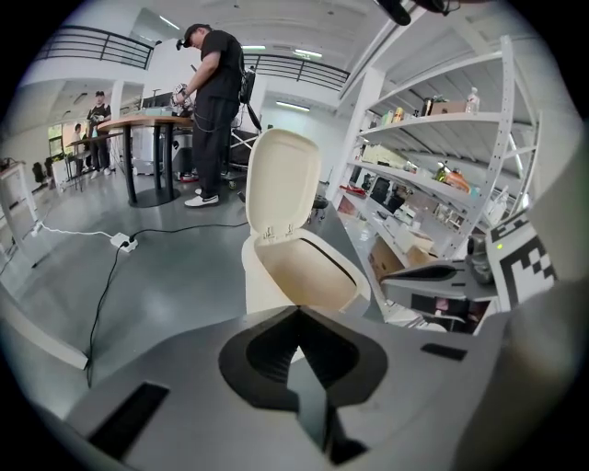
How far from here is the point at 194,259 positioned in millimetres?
676

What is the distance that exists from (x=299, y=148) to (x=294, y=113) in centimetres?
600.2

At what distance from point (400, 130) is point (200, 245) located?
1.874 m

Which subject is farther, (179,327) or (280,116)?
(280,116)

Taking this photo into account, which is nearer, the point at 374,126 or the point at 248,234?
the point at 248,234

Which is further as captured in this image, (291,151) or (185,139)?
(185,139)

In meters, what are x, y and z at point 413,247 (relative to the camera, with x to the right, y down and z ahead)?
(0.621, 0.062, 0.615)

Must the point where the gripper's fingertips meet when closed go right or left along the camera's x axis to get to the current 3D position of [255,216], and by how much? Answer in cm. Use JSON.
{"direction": "left", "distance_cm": 9.8}

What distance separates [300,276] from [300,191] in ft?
0.836

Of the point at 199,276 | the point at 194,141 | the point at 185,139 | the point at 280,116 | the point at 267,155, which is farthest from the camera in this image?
the point at 280,116

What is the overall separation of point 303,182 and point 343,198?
84.11 inches

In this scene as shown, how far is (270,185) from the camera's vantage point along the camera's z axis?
0.932ft

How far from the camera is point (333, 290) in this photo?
1.172 ft

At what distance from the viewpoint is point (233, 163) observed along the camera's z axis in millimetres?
2299

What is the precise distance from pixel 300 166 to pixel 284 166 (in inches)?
1.80

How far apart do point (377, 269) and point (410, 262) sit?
513 millimetres

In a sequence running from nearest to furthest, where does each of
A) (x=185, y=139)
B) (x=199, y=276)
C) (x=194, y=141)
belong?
(x=199, y=276) < (x=194, y=141) < (x=185, y=139)

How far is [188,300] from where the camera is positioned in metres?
0.489

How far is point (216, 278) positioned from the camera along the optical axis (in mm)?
633

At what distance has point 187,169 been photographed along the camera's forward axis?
5.091ft

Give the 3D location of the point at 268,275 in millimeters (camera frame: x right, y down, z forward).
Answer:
(-51, 69, 236)

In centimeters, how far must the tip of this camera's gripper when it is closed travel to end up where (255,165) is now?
23.9

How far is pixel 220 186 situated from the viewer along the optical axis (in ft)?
4.118

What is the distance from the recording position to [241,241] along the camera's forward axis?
92.1 centimetres

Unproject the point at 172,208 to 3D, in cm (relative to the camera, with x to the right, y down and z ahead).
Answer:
(-115.2, -26.0, 102.4)

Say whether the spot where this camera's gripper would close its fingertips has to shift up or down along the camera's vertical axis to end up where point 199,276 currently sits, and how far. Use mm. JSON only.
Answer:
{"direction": "down", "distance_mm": 150}

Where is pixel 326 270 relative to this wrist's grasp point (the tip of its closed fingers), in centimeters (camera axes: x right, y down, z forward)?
(7.2, 4.2, 26.1)
